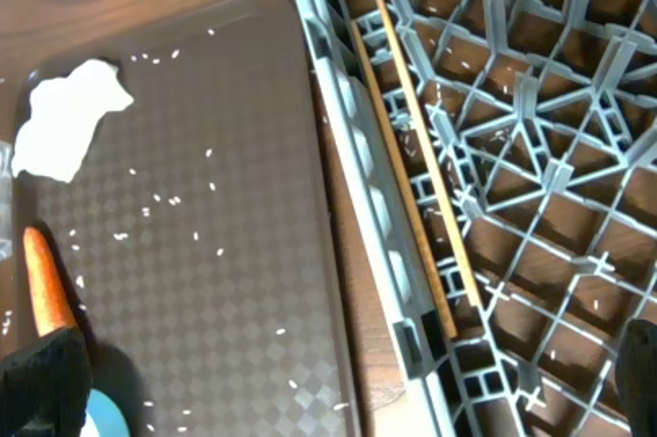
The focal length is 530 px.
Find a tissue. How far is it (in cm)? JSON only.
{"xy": [72, 100], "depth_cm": 49.1}
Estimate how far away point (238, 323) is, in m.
0.410
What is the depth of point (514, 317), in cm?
35.0
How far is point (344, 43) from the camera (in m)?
0.387
